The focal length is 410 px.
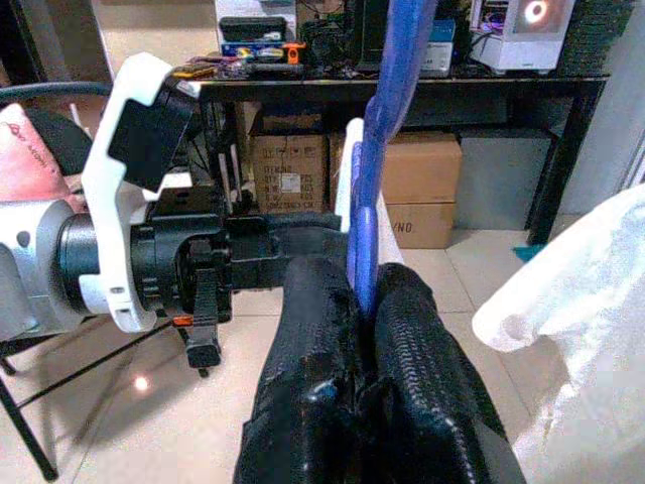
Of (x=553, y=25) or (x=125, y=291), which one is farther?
(x=553, y=25)

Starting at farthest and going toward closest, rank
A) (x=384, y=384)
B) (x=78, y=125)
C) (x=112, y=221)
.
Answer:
1. (x=78, y=125)
2. (x=112, y=221)
3. (x=384, y=384)

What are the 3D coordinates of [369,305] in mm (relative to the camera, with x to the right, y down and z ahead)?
(9, 12, 77)

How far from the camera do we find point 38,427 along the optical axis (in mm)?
979

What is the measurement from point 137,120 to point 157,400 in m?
1.030

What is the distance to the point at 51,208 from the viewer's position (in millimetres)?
175

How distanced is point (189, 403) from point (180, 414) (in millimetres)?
32

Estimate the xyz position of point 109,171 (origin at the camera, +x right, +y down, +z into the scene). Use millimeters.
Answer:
(-82, -26, 155)

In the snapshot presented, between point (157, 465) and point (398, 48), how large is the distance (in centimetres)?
106.8

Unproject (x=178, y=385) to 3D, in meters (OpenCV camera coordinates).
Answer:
(-0.373, 0.374, 1.038)

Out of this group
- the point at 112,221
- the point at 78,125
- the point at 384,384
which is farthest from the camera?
the point at 78,125

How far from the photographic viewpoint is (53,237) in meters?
0.173

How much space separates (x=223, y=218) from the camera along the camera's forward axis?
183 mm

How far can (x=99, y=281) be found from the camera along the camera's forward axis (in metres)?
0.174

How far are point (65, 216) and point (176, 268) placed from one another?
0.061m

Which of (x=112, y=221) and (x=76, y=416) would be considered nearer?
(x=112, y=221)

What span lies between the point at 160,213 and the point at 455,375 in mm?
147

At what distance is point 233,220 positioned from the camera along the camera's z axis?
0.633 feet

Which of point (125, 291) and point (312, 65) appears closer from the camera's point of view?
point (125, 291)

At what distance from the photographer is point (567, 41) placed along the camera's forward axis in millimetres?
1197

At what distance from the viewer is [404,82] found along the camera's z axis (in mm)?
68

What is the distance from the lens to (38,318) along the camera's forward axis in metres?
0.175
